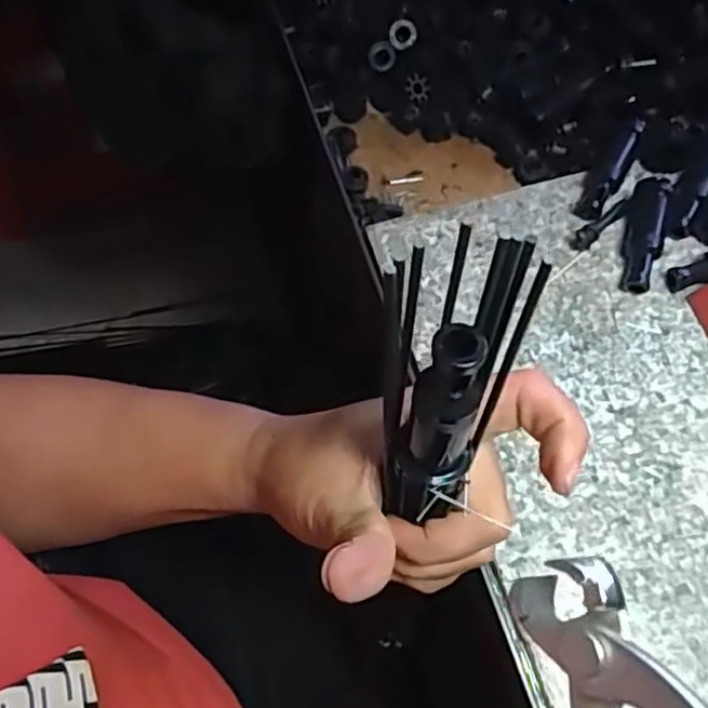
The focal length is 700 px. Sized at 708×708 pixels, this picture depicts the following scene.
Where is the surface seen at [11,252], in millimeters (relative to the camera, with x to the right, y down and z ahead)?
(-713, -211, 1409)

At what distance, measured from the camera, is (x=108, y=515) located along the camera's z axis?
31.7 centimetres

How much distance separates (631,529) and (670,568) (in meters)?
0.023

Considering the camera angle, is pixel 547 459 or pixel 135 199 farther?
pixel 135 199

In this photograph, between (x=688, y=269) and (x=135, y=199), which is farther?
(x=135, y=199)

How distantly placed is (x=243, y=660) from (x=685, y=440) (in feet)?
1.097

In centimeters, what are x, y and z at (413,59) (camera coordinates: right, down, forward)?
(4.0, -20.0, 47.7)

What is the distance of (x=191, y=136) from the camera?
1232 mm

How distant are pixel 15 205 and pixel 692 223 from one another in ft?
4.291

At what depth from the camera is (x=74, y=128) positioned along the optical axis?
124.8 centimetres

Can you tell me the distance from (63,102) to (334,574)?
124.6cm

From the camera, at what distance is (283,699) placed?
499 millimetres

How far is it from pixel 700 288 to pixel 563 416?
207 mm

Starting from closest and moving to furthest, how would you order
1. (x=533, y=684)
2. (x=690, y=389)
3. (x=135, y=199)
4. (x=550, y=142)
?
(x=533, y=684) → (x=690, y=389) → (x=550, y=142) → (x=135, y=199)

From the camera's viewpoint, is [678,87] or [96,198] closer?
[678,87]

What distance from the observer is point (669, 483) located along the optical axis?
0.346m

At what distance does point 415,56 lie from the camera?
476mm

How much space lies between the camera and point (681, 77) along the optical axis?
1.463 feet

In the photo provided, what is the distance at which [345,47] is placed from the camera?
0.479 meters

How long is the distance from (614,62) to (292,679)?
0.477m

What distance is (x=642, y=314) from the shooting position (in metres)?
0.388

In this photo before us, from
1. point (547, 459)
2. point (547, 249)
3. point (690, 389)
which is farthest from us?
point (547, 249)

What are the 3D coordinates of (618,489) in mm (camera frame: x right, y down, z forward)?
(127, 65, 344)
